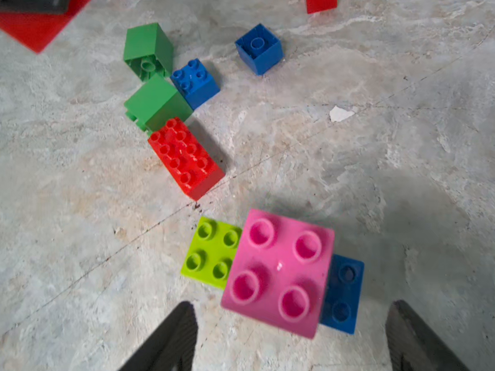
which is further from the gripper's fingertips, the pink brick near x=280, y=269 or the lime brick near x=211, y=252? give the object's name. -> the lime brick
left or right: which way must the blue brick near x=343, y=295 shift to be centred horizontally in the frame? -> left
